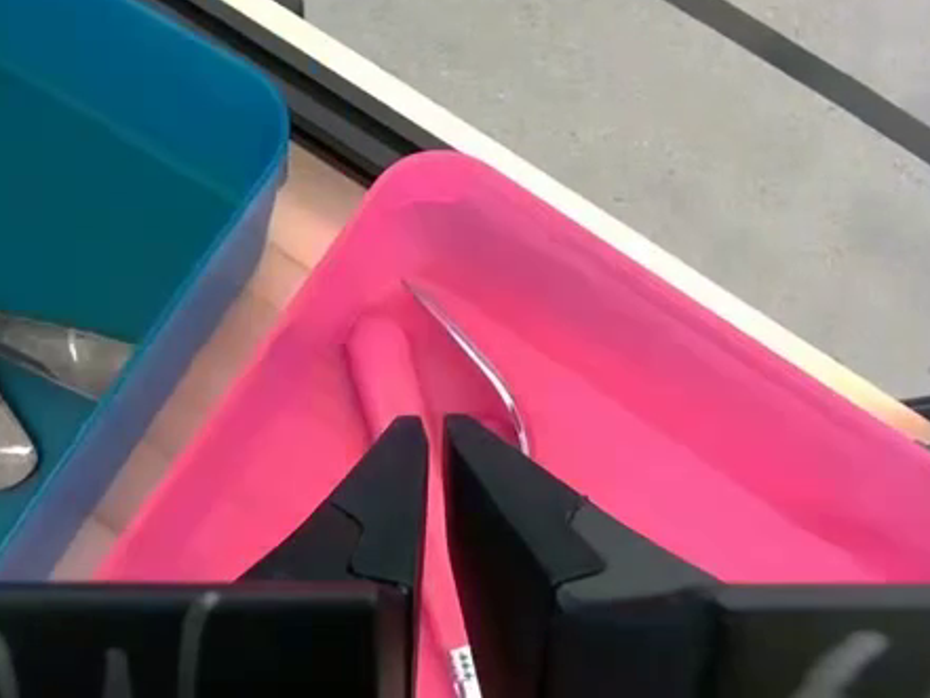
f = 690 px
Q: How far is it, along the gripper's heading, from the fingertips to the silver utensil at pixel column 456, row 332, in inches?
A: 4.1 inches.
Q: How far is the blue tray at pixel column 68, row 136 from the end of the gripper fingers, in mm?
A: About 180 millimetres.
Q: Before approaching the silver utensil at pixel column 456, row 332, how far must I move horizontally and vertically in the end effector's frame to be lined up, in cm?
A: Move 1.4 centimetres to the right and 2.2 centimetres down.
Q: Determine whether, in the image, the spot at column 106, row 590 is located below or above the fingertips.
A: In the image, the spot at column 106, row 590 is below the fingertips.
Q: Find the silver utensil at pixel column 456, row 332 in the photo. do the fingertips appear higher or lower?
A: In the photo, the fingertips appear lower than the silver utensil at pixel column 456, row 332.
